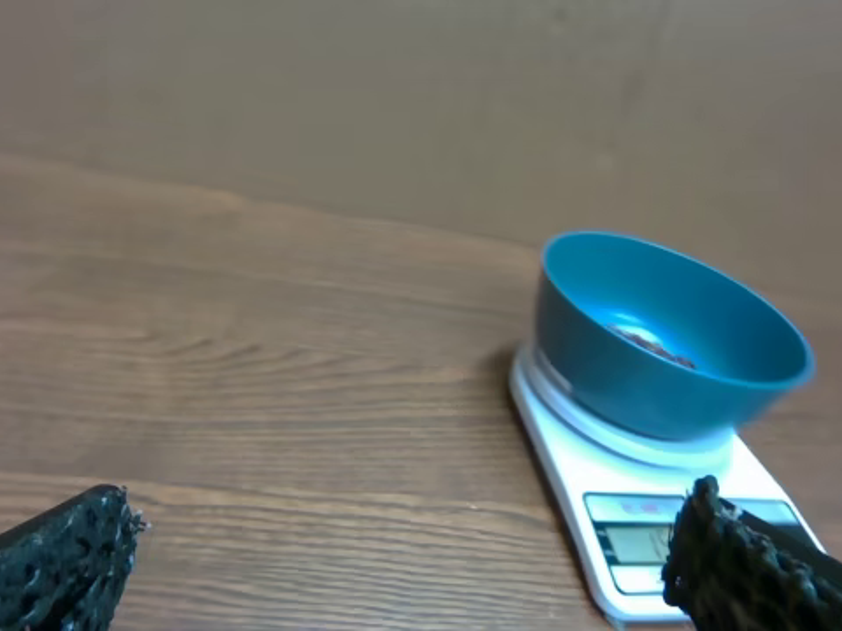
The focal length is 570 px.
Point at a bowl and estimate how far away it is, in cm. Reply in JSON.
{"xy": [630, 297], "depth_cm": 43.3}
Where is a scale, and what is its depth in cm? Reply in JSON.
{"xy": [623, 474], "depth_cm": 32.8}
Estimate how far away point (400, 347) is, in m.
0.42
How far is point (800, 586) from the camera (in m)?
0.07
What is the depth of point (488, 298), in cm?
51.8
